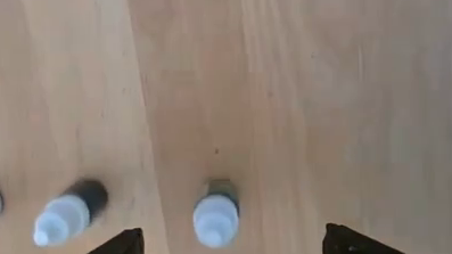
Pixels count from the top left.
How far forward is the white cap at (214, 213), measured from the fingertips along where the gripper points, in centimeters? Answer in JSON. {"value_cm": 2.5}
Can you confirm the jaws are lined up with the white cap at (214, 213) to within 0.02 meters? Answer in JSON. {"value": true}
